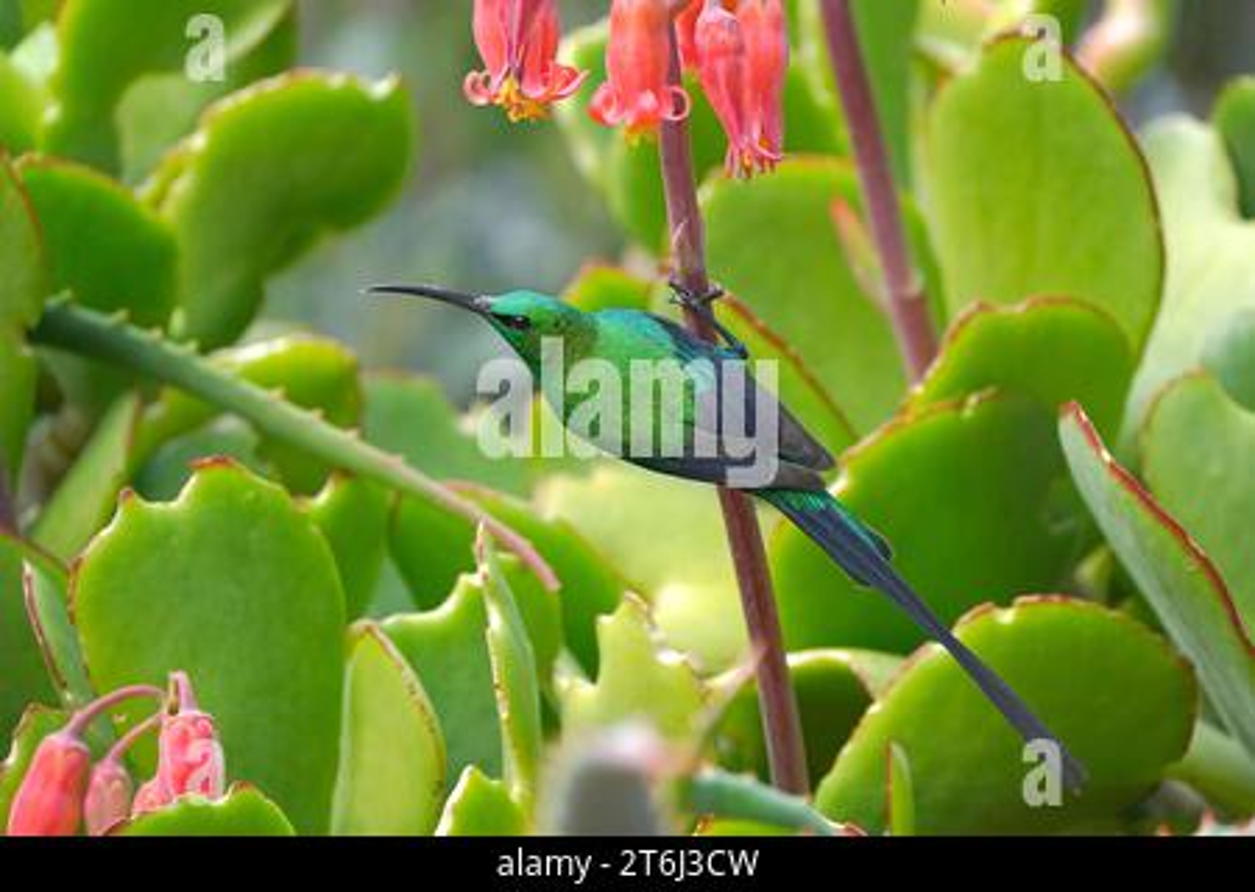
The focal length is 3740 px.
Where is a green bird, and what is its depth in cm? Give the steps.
Location: (720, 441)
Edge pixels: (380, 285), (1083, 770)
Span in pixels = √((1083 - 380)² + (770 - 285)²) = 854 px
Real span ≈ 21.1 cm
Depth = focal length × real span / span in pixels = 3740 × 21.1 / 854 = 92.4 cm
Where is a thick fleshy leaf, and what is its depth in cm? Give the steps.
Location: (991, 759)
Edge pixels: (818, 793), (1189, 673)
Span in pixels = √((1189 - 818)² + (793 - 673)²) = 390 px
Real span ≈ 11.2 cm
Depth = focal length × real span / span in pixels = 3740 × 11.2 / 390 = 107.4 cm
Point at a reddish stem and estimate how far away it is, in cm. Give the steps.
Location: (737, 503)
Edge pixels: (676, 45), (793, 793)
Span in pixels = √((793 - 676)² + (793 - 45)²) = 757 px
Real span ≈ 19.0 cm
Depth = focal length × real span / span in pixels = 3740 × 19.0 / 757 = 93.9 cm
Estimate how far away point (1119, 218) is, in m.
1.250
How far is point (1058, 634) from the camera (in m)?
1.063
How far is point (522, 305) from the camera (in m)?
0.938
